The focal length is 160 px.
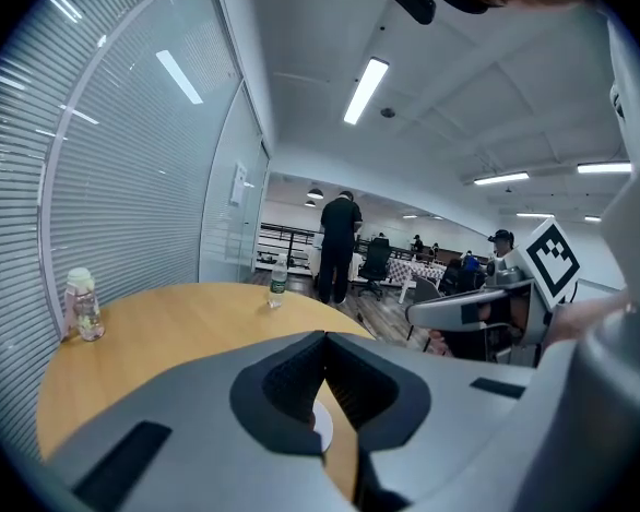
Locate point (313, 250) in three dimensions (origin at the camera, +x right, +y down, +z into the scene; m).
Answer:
(-0.099, -0.090, 2.691)

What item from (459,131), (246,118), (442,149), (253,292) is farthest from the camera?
(442,149)

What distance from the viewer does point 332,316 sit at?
2.297 ft

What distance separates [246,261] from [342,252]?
1.62 meters

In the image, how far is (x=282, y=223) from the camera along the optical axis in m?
5.22

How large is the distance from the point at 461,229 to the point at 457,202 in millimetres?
1731

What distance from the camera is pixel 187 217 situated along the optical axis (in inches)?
36.76

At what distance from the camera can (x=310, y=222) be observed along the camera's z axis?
5401 millimetres

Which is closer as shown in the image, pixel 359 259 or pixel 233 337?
pixel 233 337

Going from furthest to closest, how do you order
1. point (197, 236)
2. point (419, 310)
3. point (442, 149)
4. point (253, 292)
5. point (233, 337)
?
point (442, 149) > point (197, 236) > point (253, 292) > point (233, 337) > point (419, 310)

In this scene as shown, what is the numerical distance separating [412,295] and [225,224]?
12.656ft

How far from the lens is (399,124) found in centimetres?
264.2

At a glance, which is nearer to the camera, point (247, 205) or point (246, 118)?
point (246, 118)

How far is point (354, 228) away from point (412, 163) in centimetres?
288.5

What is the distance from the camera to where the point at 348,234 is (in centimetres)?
213.8

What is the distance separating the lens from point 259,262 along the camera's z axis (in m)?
3.60

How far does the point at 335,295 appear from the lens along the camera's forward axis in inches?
93.12

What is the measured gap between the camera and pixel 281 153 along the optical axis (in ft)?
9.71

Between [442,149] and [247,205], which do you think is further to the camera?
[442,149]

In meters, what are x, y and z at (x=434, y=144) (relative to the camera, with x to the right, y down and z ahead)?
(2.601, -2.562, 2.877)

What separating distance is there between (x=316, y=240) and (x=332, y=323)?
2.39m

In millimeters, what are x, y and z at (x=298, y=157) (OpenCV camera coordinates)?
(-438, -1990, 3032)

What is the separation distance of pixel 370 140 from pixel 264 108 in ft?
8.05
